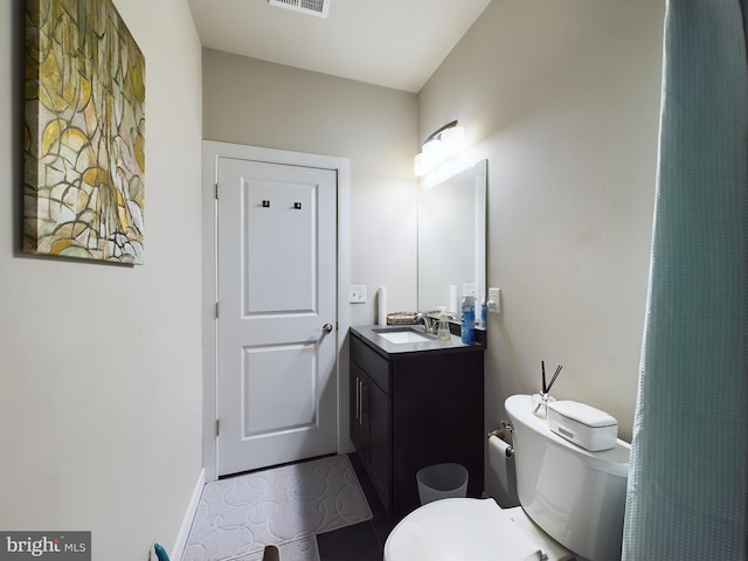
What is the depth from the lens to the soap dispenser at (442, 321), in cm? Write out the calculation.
Edge pixels: (443, 307), (443, 340)
Actual size parallel to the image plane: about 19.0 cm
Size in pixels = 340 - 307 = 33 px
Focal length: about 300 px
Distance from the camera = focal length * actual size / size in pixels = 300 * 19.0 / 33 = 172.7 cm
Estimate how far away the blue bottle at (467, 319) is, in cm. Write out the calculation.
Edge pixels: (468, 294), (468, 343)
Actual size parallel to the image plane: about 26.0 cm
Size in pixels = 343 - 294 = 49 px
Distance from the camera = focal length * actual size / size in pixels = 300 * 26.0 / 49 = 159.2 cm
